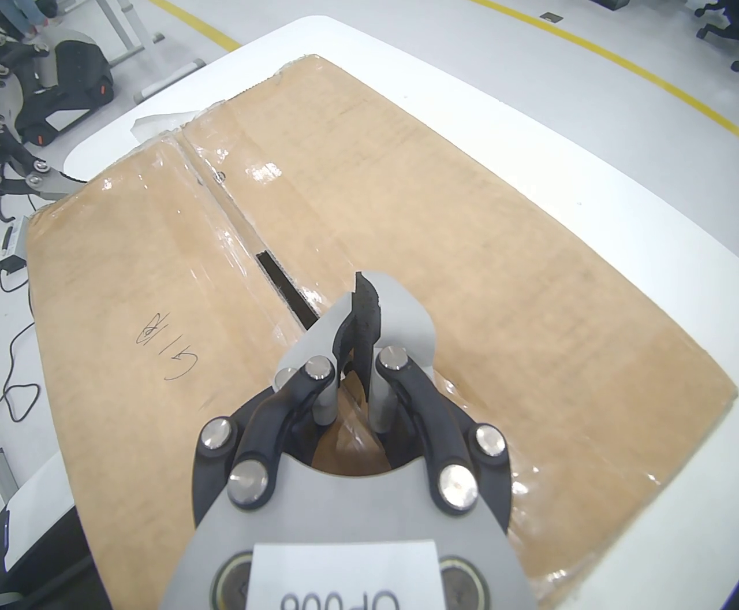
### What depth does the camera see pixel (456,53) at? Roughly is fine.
approximately 1.45 metres

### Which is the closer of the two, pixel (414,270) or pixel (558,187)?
pixel (414,270)

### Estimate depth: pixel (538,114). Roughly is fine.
approximately 1.23 metres

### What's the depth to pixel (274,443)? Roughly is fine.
approximately 0.06 metres

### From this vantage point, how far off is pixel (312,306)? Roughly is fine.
approximately 0.13 metres

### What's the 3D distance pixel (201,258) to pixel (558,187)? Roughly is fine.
approximately 0.40 metres

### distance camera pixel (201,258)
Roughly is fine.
approximately 0.15 metres

